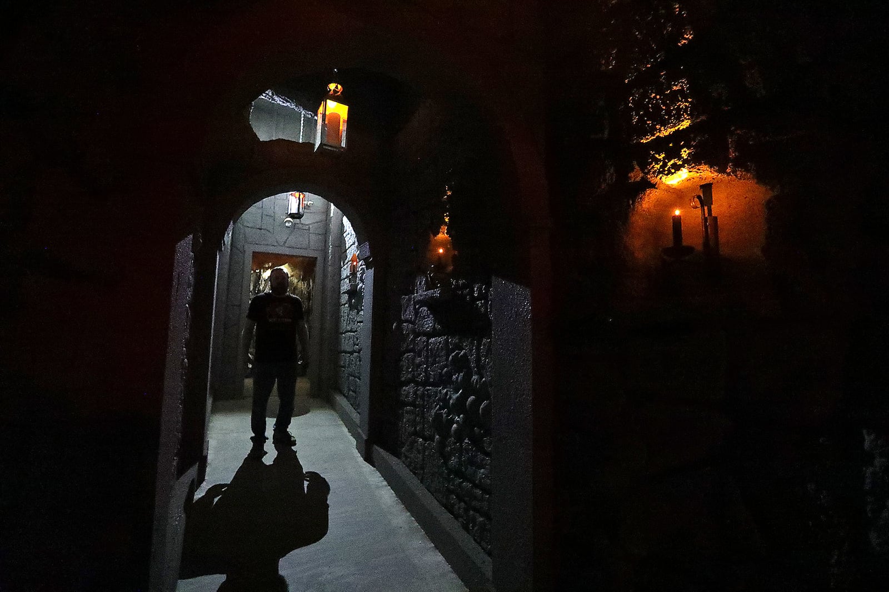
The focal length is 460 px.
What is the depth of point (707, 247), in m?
1.091
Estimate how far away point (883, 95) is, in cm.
96.3
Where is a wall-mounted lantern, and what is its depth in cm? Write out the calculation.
Position in the image: (331, 120)
Endpoints: (329, 149), (335, 70)
Size in the image = √((335 − 329)² + (149 − 70)²) = 79 px
Physical size ≈ 41.0 cm
Distance = focal length × physical size / size in the image = 460 × 41.0 / 79 = 238.7 cm
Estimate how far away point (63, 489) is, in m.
0.869
